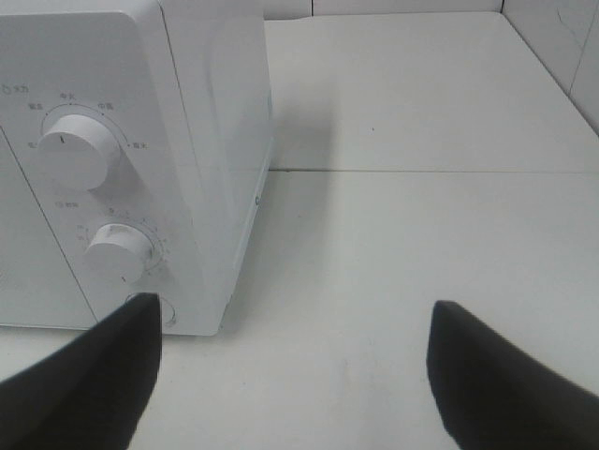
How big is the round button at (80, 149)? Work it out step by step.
Physical size ~ 3.9 cm
Edges: (58, 180), (100, 123)
Apparent size = sqrt((100 - 58)**2 + (180 - 123)**2) = 71 px
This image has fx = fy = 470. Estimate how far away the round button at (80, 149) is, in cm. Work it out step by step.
Depth = focal length * physical size / apparent size = 470 * 3.9 / 71 = 25.8 cm
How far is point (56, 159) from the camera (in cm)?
24.4
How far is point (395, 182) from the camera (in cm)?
51.4
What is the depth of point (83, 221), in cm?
29.1
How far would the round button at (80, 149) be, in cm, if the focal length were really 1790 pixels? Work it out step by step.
Depth = focal length * physical size / apparent size = 1790 * 3.9 / 71 = 98.3 cm
